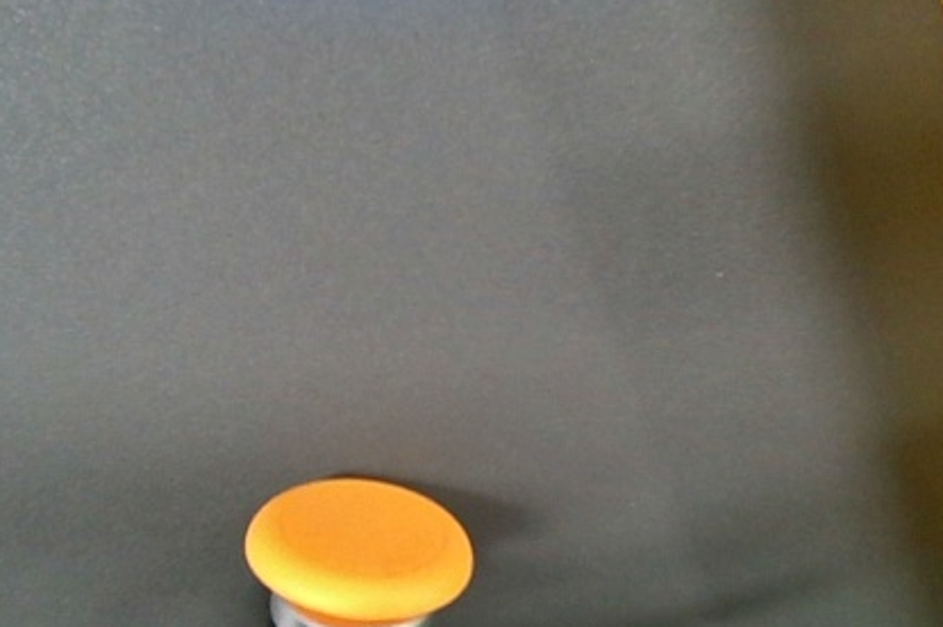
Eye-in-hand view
the orange-yellow button width, estimated - 0.039 meters.
the orange-yellow button depth (from camera) - 0.150 meters.
